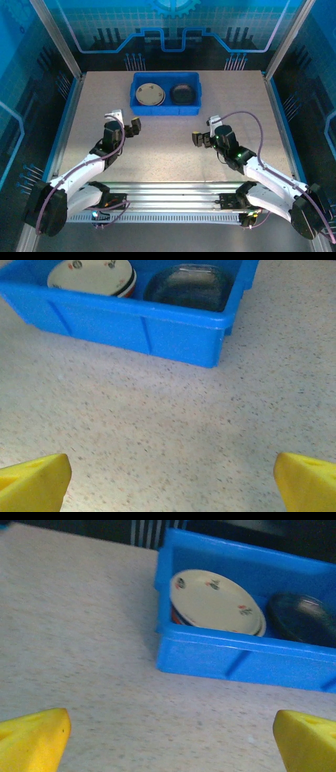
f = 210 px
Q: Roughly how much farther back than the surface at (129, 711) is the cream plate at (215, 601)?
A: around 111 mm
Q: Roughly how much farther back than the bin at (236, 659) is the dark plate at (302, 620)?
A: around 144 mm
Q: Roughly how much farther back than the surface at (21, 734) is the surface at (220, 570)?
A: around 321 mm
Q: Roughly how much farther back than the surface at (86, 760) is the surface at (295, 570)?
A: around 186 mm
